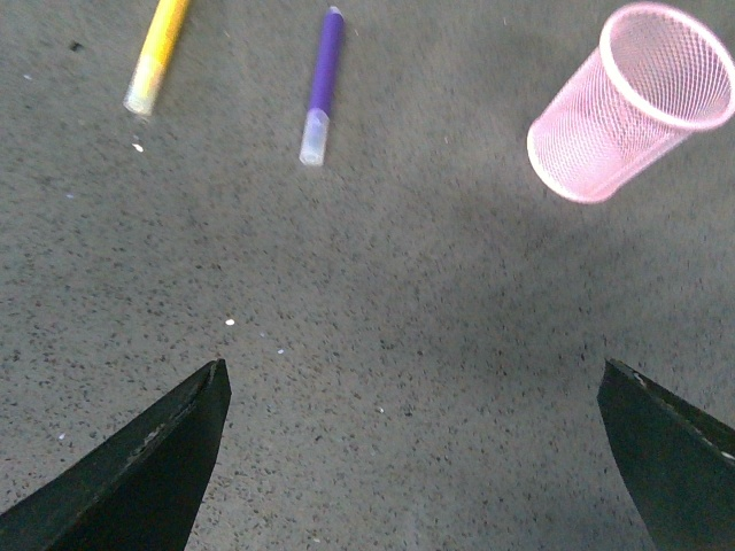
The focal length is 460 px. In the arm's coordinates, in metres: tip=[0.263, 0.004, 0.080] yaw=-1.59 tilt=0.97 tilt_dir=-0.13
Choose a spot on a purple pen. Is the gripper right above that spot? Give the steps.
Purple pen: at (325, 71)
Where the gripper would land: (328, 446)
Gap right in the image ~ -0.018 m
Gap up in the image ~ 0.251 m
Image right, in the arm's axes = (cos(yaw), sin(yaw)) = (cos(-1.59), sin(-1.59)) = (-0.019, -1.000)
Image up, in the arm's axes = (-sin(yaw), cos(yaw)) = (1.000, -0.019)
Move = gap right * image right + gap up * image up = -0.018 * (-0.019, -1.000) + 0.251 * (1.000, -0.019) = (0.251, 0.013) m
New position = tip + move = (0.263, 0.004) + (0.251, 0.013) = (0.514, 0.017) m
Distance to move = sqrt(0.251**2 + 0.013**2) = 0.251 m
Lined up (within 0.02 m)? 0.251 >= 0.02, so no
